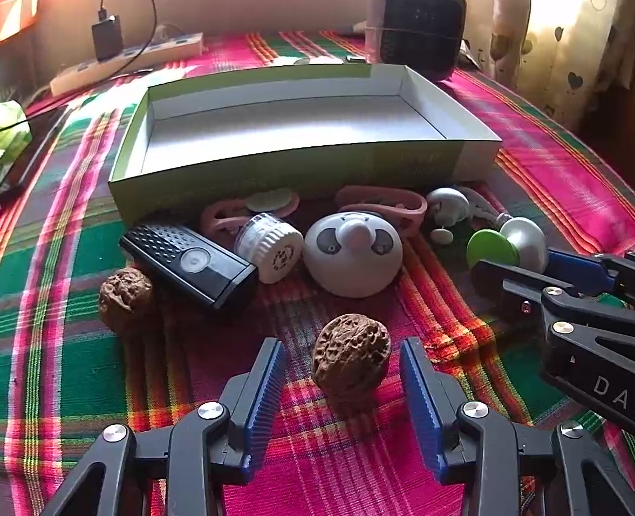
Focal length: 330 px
Camera distance of the surface at column 531, row 154? Roughly is fine. Say it as you would aloud.

Ten inches.

Camera distance of the surface at column 351, row 506? Roughly is fine. Say it as you would aloud.

Four inches.

Camera distance of the surface at column 76, row 416? Roughly is fine. Say it as you would aloud.

Four inches.

Camera distance of the surface at column 142, row 62? Roughly is fine. Say it as you would aloud.

Fifteen inches.

